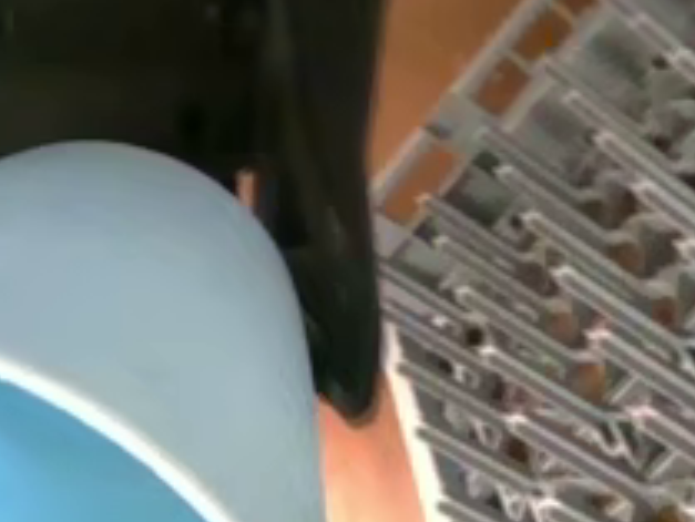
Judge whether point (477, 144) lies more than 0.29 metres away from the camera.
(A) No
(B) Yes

B

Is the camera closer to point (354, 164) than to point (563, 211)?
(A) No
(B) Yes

B

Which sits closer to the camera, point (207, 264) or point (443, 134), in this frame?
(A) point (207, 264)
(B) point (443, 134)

A

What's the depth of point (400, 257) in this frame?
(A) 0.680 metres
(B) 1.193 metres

A

